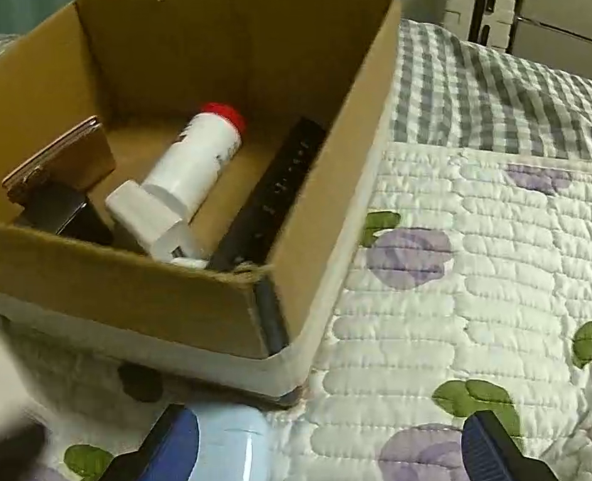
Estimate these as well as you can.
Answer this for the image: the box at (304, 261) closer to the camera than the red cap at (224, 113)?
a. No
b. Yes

b

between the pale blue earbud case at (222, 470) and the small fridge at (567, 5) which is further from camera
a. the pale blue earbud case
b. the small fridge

b

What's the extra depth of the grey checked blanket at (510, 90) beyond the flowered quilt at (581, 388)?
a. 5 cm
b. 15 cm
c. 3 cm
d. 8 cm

b

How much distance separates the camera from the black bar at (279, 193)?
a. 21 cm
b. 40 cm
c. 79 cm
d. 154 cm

a

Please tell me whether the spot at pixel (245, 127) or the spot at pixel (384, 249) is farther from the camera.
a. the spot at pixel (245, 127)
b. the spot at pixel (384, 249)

a

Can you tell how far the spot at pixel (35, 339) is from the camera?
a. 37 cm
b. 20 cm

b

